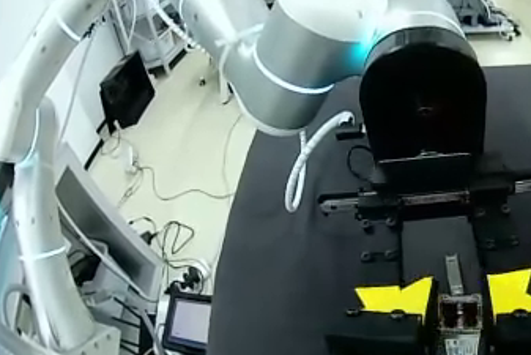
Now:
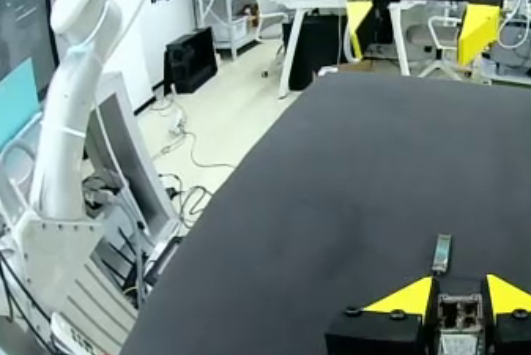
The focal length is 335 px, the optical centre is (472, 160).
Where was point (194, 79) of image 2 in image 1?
[135, 109]
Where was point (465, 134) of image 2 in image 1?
hidden
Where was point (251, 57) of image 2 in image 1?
[184, 68]
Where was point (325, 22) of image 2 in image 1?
hidden
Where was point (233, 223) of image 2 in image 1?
[248, 297]
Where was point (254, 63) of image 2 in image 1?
[189, 73]
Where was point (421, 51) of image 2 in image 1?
hidden
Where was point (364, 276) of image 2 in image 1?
hidden
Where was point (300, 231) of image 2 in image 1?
[314, 288]
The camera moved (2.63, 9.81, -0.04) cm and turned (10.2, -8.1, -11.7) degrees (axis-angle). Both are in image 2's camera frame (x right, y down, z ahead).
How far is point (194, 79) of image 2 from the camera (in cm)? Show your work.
Match in image 1: (135, 109)
Lens distortion: too large to triangulate
Depth ≈ 226.2 cm
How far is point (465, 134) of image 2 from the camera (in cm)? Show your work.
Match in image 1: hidden, so can't triangulate
Depth ≈ 54.4 cm
